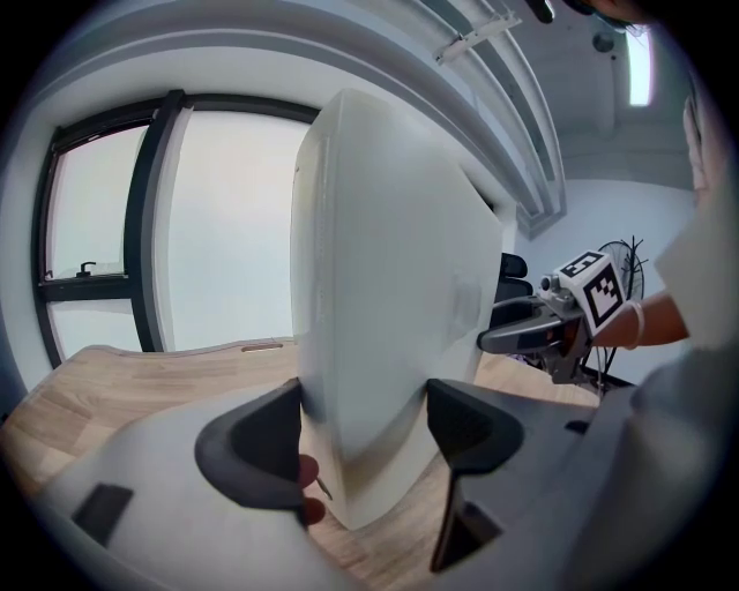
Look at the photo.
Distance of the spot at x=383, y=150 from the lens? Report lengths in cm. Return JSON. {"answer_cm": 5.0}
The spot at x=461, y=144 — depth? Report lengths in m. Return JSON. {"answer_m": 0.794}
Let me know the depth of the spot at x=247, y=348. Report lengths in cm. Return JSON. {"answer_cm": 44.4}
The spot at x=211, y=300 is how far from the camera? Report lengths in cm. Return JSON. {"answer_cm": 64.2}
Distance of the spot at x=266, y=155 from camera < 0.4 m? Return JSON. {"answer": false}
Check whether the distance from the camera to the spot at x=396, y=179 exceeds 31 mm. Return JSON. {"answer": true}
